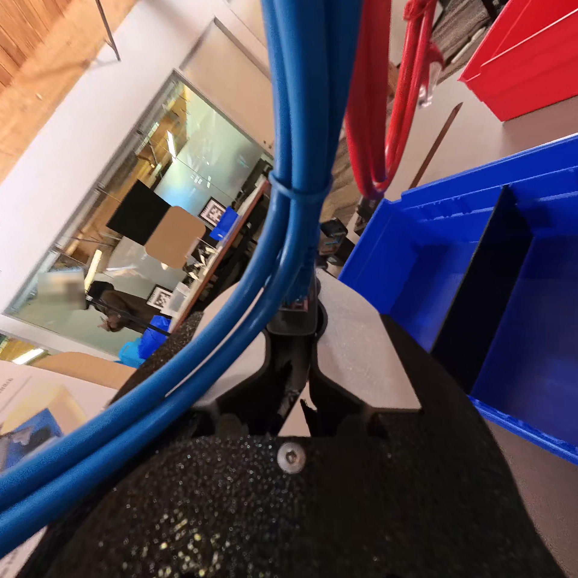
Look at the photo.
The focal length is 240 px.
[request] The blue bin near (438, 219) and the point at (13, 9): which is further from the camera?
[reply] Probably the point at (13, 9).
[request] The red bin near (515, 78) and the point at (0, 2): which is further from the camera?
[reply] Probably the point at (0, 2).
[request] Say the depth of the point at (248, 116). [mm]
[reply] It's about 3680 mm away.
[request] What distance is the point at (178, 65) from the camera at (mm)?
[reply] Close to 3208 mm.
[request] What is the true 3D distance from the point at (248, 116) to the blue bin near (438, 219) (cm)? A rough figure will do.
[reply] I'd say 428 cm.
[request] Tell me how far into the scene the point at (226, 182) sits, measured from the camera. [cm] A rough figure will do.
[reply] The camera is 369 cm from the point at (226, 182).
